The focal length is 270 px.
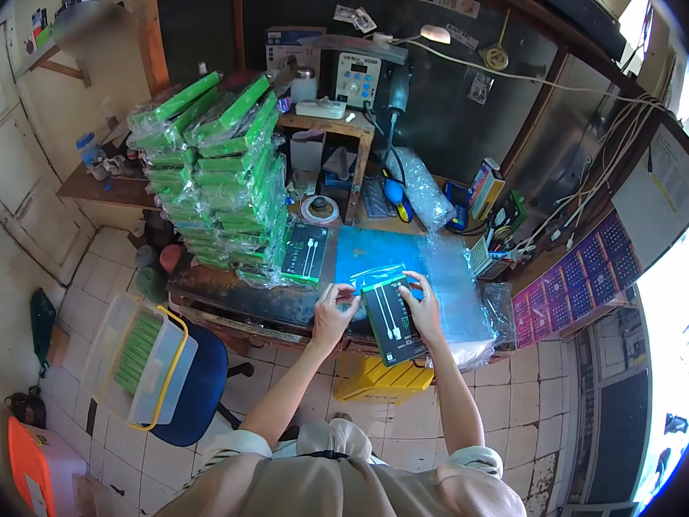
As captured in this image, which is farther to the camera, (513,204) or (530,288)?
(513,204)

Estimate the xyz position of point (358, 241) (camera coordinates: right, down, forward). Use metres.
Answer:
(0.036, -0.044, 0.688)

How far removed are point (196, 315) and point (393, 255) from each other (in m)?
0.517

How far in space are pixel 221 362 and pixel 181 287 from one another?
0.321m

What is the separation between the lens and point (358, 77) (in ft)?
1.412

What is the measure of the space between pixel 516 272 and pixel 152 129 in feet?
2.872

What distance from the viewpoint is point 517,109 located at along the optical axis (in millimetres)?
565

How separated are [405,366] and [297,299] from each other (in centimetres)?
50.5

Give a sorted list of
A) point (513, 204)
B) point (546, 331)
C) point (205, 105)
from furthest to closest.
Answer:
1. point (513, 204)
2. point (546, 331)
3. point (205, 105)

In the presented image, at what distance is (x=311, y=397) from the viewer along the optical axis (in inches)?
45.75

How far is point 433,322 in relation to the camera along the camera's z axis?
1.459ft

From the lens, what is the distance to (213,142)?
32.7 cm

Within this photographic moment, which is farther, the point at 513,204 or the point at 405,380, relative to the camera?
the point at 405,380

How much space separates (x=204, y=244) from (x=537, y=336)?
31.73 inches

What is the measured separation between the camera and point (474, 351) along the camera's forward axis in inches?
22.27

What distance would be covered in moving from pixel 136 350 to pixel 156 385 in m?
0.176

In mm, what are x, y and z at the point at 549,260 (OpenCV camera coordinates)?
(494, 11, 494)

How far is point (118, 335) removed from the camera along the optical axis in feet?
1.904

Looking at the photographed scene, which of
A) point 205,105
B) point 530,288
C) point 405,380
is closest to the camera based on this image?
point 205,105

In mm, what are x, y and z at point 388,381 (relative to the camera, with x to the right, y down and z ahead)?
(155, 420, 827)

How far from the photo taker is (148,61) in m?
0.268

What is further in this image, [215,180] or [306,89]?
[306,89]

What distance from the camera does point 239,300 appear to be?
0.562m
